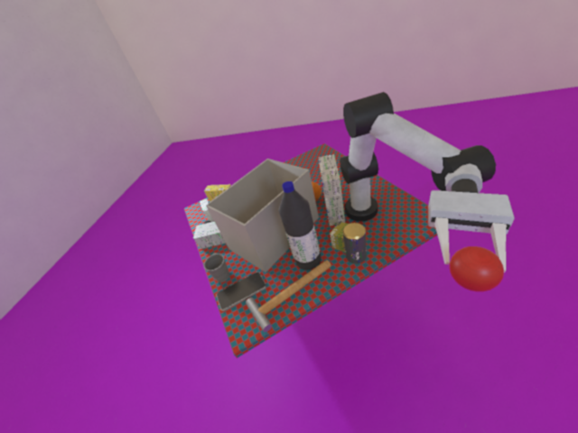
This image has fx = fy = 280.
the box at 331,189 depth (from camera): 90 cm
closer to viewer point 485,354 vs the can at 355,243: the can at 355,243
proximity winner the hammer at 283,296 vs the cup at 213,263: the hammer
range to point 458,173: 60 cm
real distance the can at 355,243 to the box at 331,189: 20 cm
point 266,308 camera distance: 79 cm
point 192,294 observed depth: 191 cm
point 271,179 z distance from camera: 108 cm
